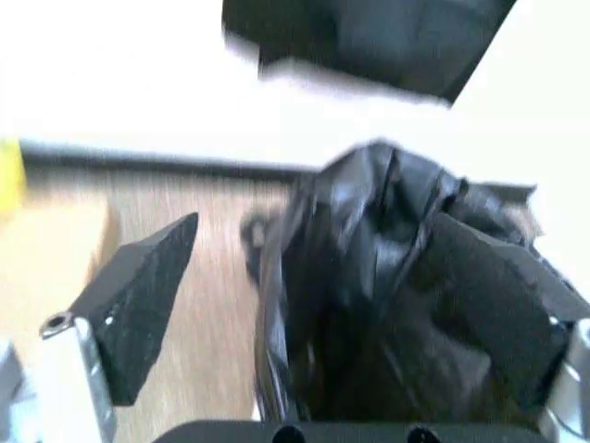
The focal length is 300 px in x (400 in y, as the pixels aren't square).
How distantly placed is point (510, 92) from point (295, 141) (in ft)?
1.239

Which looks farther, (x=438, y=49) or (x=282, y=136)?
(x=282, y=136)

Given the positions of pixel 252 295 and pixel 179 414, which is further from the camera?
pixel 252 295

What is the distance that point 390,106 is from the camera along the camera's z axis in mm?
510

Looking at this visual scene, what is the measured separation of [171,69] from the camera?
420mm

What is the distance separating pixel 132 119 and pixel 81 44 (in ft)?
0.329

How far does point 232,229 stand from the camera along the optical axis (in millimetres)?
497

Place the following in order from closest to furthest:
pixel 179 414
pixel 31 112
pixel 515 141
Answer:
pixel 179 414, pixel 31 112, pixel 515 141

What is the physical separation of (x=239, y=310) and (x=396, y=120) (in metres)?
0.364

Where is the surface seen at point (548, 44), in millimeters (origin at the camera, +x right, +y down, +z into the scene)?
(393, -206, 464)

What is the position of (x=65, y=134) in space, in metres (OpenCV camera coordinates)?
(-0.361, -0.102, 0.465)

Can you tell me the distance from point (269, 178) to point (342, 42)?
0.252 metres

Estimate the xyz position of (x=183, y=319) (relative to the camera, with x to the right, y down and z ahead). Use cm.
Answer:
(-15.4, 10.2, 41.4)

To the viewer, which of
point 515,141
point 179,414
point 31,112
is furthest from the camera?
point 515,141

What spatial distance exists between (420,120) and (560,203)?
388 mm

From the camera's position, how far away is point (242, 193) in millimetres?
533

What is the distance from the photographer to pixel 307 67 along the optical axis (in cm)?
41.8

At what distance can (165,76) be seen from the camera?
42.6 centimetres

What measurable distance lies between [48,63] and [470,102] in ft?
2.129

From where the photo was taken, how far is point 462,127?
560 mm

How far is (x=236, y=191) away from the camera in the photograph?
53.2 centimetres

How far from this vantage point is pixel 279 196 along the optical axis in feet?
1.826

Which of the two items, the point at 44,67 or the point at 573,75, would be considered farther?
the point at 573,75
